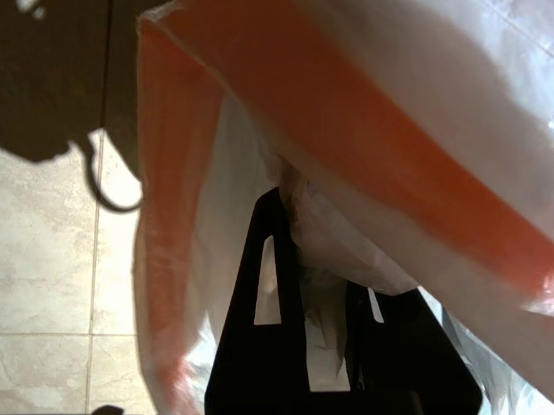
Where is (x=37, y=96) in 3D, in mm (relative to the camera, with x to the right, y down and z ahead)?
(-190, -88, 325)

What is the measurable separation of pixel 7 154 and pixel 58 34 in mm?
107

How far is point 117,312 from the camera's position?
417 millimetres

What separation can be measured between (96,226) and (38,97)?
11.9cm

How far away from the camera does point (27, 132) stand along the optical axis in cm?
33.3

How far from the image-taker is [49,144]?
34.1 cm

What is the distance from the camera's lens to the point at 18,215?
1.163 ft

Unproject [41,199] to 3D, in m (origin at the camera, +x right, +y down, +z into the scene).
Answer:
(-0.205, -0.007, 0.355)

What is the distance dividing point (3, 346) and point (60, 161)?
0.201m

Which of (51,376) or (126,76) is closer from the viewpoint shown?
(126,76)

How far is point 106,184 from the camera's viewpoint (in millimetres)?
366

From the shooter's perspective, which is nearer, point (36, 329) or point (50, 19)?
point (50, 19)

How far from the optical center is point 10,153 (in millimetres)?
335

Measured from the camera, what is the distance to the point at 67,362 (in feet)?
1.386

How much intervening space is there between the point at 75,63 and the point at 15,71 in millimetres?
44

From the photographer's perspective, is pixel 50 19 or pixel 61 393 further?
pixel 61 393

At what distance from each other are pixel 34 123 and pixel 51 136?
0.016 metres

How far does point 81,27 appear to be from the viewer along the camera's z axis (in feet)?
1.037

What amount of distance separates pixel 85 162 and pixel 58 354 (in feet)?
0.684

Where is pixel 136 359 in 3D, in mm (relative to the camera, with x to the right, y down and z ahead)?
(-154, 167, 444)

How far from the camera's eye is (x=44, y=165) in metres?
0.346
